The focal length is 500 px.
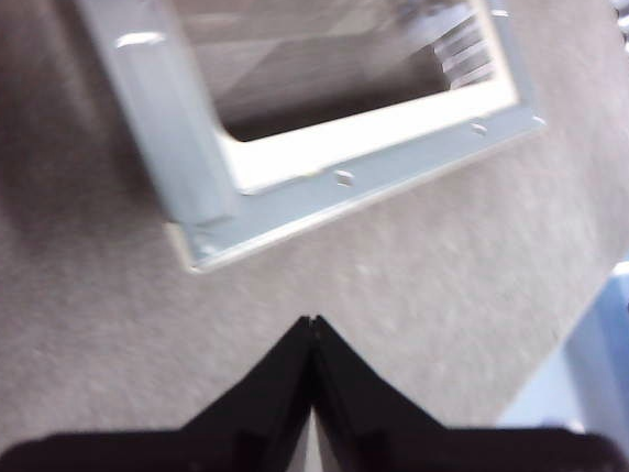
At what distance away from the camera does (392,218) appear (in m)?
0.314

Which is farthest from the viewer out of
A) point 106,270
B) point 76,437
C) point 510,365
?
point 510,365

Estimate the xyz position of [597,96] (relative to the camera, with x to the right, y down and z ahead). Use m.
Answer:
(0.305, -0.151, 0.541)

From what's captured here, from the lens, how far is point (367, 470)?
0.064 meters

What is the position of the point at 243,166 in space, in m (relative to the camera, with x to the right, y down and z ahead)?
(-0.028, -0.028, 0.198)

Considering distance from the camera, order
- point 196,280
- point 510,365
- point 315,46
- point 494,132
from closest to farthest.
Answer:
1. point 196,280
2. point 315,46
3. point 494,132
4. point 510,365

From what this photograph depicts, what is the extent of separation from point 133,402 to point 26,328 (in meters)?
0.050

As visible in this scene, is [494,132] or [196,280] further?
[494,132]

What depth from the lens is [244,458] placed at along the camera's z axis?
61mm

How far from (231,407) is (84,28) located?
0.192 metres

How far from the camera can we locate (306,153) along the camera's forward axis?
218mm

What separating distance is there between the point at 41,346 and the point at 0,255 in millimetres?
36

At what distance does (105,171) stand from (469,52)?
0.809 feet

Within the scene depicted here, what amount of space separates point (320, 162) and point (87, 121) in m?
0.099

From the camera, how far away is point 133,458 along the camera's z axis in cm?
5.4

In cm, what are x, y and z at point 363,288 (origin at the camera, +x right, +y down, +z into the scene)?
(2.9, 3.1, 29.1)

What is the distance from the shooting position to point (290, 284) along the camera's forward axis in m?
0.259

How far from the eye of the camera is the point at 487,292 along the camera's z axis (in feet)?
1.209

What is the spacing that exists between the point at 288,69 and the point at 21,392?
0.195m

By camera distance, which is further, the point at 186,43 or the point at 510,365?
the point at 510,365

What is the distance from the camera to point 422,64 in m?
0.351

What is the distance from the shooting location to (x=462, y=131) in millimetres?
291

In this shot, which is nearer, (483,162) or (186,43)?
(186,43)
